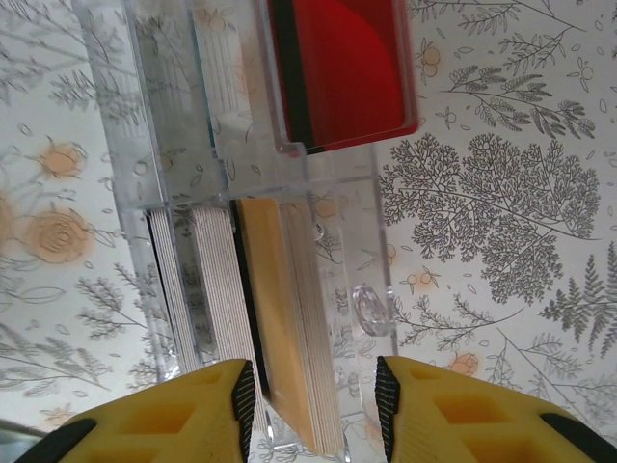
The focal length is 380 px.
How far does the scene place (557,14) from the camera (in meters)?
0.23

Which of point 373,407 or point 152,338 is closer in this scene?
point 152,338

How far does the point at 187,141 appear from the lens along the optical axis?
0.20 metres

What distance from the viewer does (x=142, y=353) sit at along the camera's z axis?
8.05 inches

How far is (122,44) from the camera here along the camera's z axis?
0.608ft

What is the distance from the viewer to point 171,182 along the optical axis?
19.7 cm

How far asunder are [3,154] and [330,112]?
0.17m

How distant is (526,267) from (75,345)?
0.27 m

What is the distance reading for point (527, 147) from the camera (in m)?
0.23

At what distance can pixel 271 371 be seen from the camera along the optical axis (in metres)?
0.14

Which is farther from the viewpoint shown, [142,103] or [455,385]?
[142,103]

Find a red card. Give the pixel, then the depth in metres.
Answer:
(342, 68), 0.109 metres

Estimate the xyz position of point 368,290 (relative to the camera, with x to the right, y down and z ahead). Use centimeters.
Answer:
(3.4, 3.6, 22.5)

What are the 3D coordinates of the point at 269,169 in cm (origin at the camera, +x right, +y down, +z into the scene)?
(-2.3, -3.4, 20.6)

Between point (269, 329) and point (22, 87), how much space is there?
16.8 centimetres

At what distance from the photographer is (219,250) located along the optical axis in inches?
5.32

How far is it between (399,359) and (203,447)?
4.7 cm

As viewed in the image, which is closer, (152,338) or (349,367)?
(152,338)
